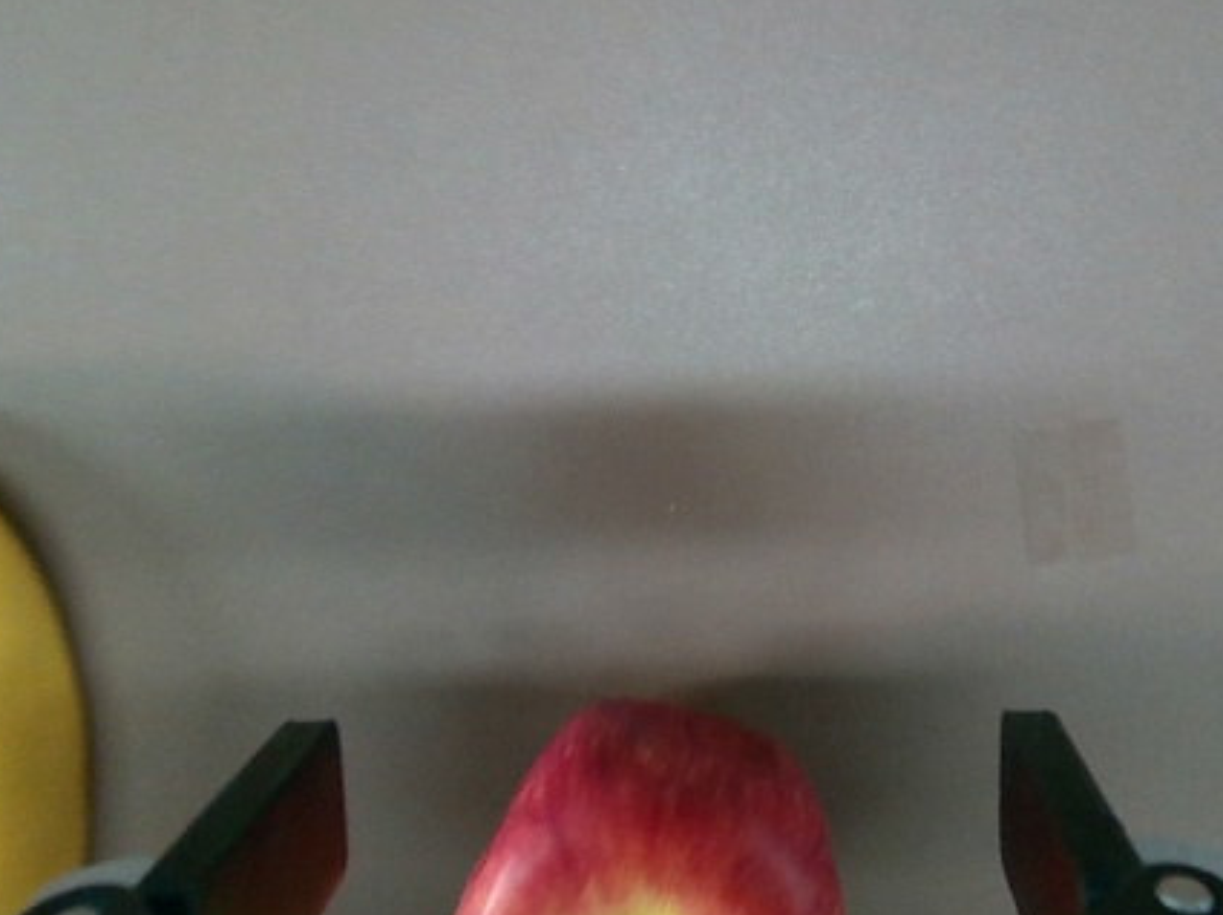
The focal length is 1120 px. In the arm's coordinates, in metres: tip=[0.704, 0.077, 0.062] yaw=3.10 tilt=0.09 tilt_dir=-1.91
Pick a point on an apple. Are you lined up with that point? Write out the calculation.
Apple: pixel (646, 884)
Going straight down, the gripper lands at: (692, 615)
Gap right in the image ≈ -0.006 m
Gap up in the image ≈ -0.025 m
Image right, in the arm's axes = (cos(yaw), sin(yaw)) = (cos(3.10), sin(3.10)) = (-0.999, 0.042)
Image up, in the arm's axes = (-sin(yaw), cos(yaw)) = (-0.042, -0.999)
Move = gap right * image right + gap up * image up = -0.006 * (-0.999, 0.042) + (-0.025) * (-0.042, -0.999) = (0.007, 0.025) m
New position = tip + move = (0.704, 0.077) + (0.007, 0.025) = (0.711, 0.102) m
Distance to move = sqrt(0.007^2 + 0.025^2) = 0.026 m
Lined up (within 0.02 m)? 0.026 >= 0.02, so no
